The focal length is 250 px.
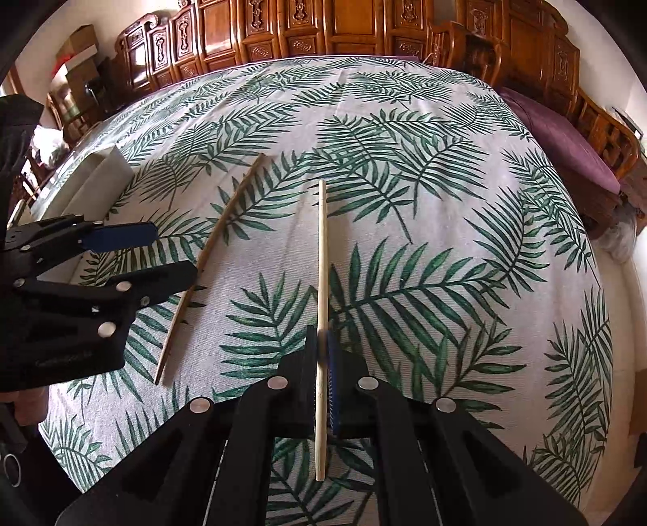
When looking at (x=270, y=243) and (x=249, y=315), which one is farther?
(x=270, y=243)

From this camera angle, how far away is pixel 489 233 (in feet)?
0.499

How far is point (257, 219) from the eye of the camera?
6.86 inches

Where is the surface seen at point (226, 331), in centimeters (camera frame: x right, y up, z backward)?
(-5.6, -3.4, -13.5)

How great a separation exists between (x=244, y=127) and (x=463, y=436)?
0.323 meters

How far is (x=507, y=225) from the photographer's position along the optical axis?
0.154m

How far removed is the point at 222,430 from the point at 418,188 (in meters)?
0.195

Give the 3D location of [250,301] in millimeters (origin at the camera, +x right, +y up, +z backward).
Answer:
(-43, -17, -143)

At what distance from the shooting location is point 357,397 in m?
0.077

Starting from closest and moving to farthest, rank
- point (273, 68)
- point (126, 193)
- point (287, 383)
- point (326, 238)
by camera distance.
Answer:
point (287, 383), point (326, 238), point (126, 193), point (273, 68)

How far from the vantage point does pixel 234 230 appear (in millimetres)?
171

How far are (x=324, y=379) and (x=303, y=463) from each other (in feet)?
0.153

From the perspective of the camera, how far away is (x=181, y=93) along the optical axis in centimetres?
41.8

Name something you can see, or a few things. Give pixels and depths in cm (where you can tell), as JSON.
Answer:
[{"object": "paler chopstick", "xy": [322, 259], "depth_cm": 14.8}, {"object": "purple cushioned bench", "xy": [566, 138]}]

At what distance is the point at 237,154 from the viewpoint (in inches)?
8.70

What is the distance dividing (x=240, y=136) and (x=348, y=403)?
277 mm

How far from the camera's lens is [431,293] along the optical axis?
0.136 meters

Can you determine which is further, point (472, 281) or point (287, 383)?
point (472, 281)
